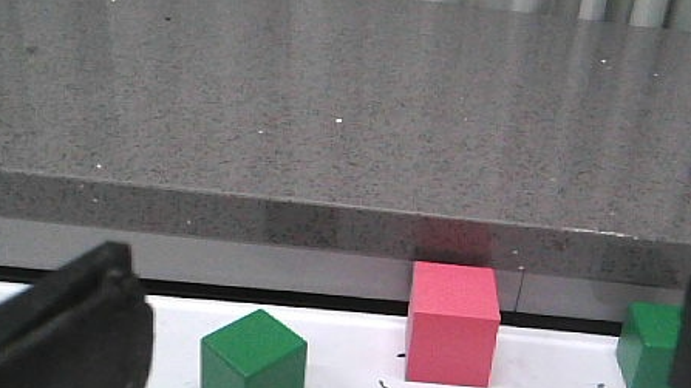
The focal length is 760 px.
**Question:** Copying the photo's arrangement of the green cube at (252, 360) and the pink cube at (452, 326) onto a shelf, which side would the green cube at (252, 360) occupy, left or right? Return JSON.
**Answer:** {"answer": "left"}

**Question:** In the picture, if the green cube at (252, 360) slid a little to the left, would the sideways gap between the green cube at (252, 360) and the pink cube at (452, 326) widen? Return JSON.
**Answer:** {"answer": "yes"}

